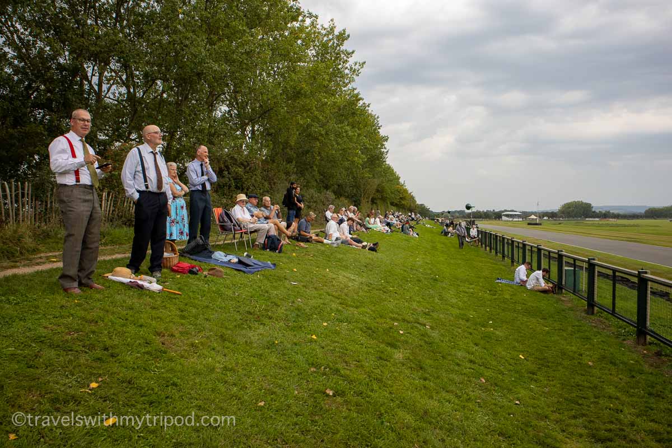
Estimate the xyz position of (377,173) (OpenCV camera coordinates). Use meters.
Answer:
(5.98, -7.26, 55.16)

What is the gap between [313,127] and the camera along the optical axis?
30578 millimetres

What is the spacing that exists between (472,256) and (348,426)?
2177cm

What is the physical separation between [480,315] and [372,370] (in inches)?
222

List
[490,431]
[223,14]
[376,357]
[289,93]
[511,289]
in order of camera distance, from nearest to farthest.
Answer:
[490,431] < [376,357] < [511,289] < [223,14] < [289,93]

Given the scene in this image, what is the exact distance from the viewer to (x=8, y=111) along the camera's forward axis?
46.5 feet

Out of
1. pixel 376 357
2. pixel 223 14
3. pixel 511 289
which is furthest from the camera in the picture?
pixel 223 14

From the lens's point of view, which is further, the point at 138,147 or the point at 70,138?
the point at 138,147

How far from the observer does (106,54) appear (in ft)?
49.4

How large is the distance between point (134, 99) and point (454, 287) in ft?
53.1

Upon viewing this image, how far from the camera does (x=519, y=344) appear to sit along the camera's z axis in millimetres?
7980

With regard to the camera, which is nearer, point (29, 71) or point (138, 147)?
point (138, 147)

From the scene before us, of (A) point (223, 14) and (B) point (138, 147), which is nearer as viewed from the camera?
(B) point (138, 147)

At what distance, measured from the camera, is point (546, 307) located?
11.2 metres

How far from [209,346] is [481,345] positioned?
5.30 metres

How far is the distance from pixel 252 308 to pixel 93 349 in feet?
8.09

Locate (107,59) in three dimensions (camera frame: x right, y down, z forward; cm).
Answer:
(-917, -660, 1547)

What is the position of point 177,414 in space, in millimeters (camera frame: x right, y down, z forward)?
(-1430, 1718, 3469)

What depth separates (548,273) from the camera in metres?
14.3

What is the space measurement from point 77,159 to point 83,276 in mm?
1542

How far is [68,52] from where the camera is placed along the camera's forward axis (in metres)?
15.0

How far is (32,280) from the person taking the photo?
541 cm

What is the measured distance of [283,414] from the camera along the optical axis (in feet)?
12.7
